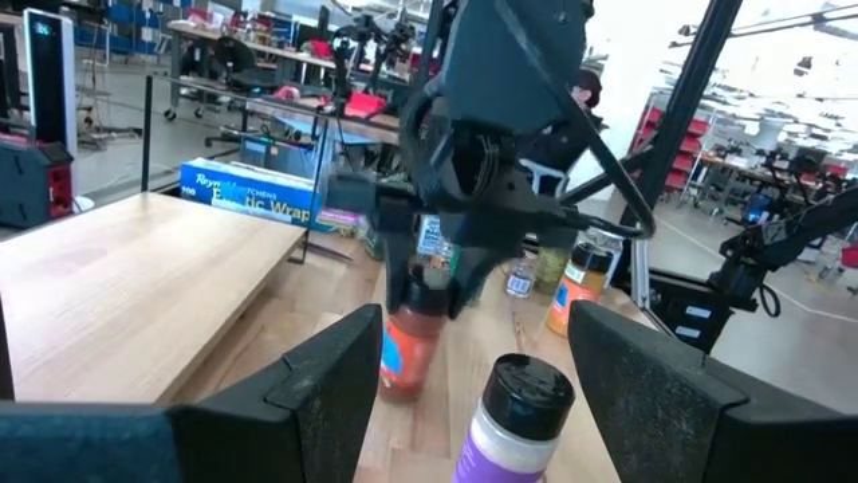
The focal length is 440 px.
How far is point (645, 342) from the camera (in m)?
0.078
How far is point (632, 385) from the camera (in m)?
0.077
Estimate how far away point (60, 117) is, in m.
2.019
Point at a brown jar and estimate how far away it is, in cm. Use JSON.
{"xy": [416, 324], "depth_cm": 31.9}
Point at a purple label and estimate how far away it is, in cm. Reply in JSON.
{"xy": [475, 462], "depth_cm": 22.6}
